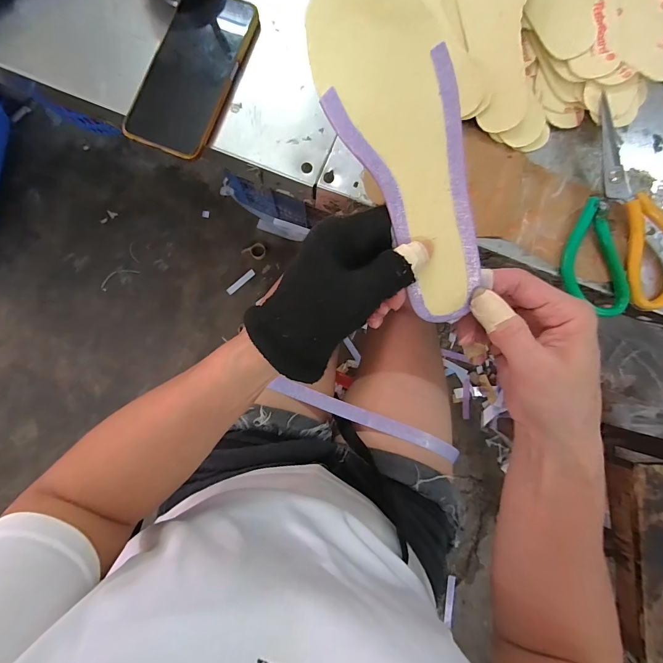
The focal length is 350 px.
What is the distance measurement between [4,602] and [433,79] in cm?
33.2

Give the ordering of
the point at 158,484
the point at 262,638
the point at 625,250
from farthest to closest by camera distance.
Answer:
the point at 625,250 > the point at 158,484 > the point at 262,638

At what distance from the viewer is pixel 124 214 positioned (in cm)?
104.0

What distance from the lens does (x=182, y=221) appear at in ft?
3.407

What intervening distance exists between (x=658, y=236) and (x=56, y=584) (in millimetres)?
516

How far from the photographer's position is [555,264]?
321 mm

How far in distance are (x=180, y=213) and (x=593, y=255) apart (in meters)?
1.041

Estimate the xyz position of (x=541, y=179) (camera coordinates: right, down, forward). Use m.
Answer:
(0.195, -0.143, 0.323)

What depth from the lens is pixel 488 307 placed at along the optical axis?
20.8 cm

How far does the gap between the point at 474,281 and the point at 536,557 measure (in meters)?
0.203

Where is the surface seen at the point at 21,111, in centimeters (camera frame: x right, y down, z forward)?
(-93.4, -66.4, 101.4)

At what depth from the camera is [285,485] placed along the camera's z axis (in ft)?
1.132

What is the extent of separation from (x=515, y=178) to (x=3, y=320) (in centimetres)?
134.1

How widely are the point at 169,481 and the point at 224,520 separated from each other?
0.163 ft

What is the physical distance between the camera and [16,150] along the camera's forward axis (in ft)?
3.361

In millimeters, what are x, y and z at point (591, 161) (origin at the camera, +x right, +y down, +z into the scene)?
(245, -160, 327)

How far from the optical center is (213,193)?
3.393 feet

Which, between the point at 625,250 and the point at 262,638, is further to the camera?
the point at 625,250

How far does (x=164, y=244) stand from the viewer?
1036 millimetres

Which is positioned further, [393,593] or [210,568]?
[393,593]

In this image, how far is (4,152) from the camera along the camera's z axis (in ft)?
3.302

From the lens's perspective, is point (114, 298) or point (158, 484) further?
point (114, 298)

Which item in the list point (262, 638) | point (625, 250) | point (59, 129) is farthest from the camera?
point (59, 129)
